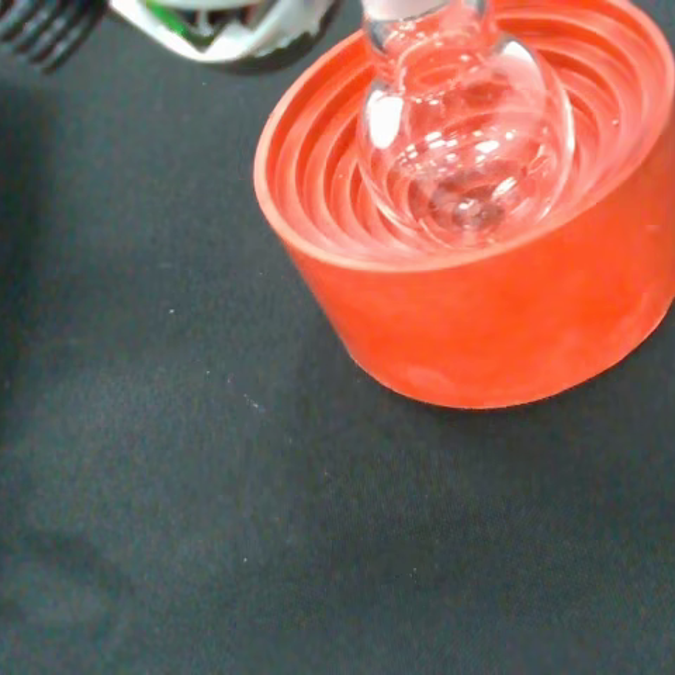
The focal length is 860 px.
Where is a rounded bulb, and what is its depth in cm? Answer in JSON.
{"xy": [464, 132], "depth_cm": 18.3}
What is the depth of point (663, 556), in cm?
17.2
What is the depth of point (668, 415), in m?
0.189
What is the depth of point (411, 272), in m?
0.165
